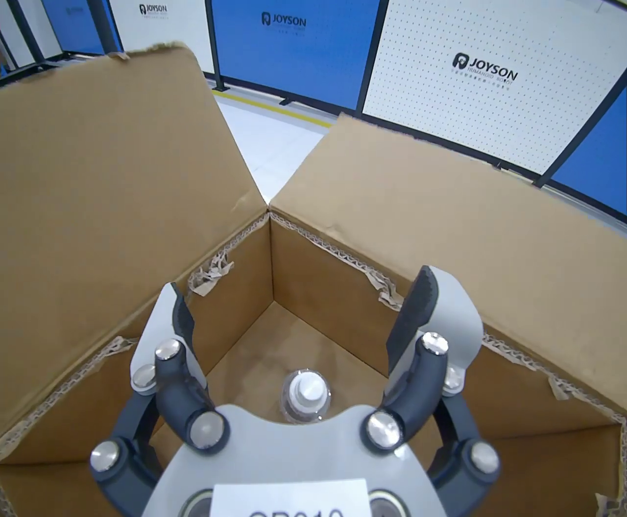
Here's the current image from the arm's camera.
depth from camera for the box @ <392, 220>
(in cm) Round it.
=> Roughly 20 centimeters
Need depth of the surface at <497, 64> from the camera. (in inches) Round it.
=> Roughly 53 inches
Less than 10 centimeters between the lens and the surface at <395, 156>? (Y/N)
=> N
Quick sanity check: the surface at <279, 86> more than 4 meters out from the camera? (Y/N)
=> N
